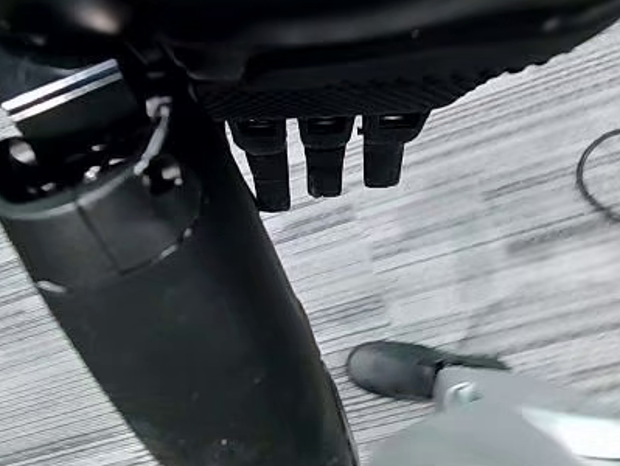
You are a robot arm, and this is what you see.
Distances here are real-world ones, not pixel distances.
(1) What distance is there between the point at column 282, row 305 and the point at column 567, row 135?
Solution: roughly 648 mm
(2) Let me check the distance from the point at column 107, row 153 to the point at column 521, row 165.
Solution: roughly 642 mm
(3) Does the camera see the point at column 521, row 165 from a shorter distance than the point at column 282, row 305?
Solution: no
(4) Measure the straight-line distance from the point at column 566, row 347 to the point at column 512, row 431.
Solution: roughly 361 mm
(5) ok so the point at column 512, row 431 and the point at column 325, row 205, which one is further away from the camera in this shot
Solution: the point at column 325, row 205
(6) Please report the distance between the lens and the point at column 107, row 153.
Solution: roughly 60 mm
